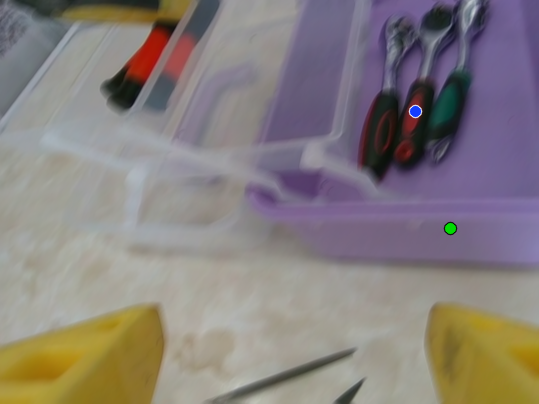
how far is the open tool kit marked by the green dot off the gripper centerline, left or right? Estimate: 6.4 centimetres right.
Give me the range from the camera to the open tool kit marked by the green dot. Roughly 15.8 centimetres.
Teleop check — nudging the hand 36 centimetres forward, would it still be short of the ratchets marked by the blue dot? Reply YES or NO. NO
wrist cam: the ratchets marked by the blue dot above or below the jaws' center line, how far Shift 0.4 centimetres up to line up.
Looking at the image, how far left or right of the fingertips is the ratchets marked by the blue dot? Probably 7.9 centimetres right.
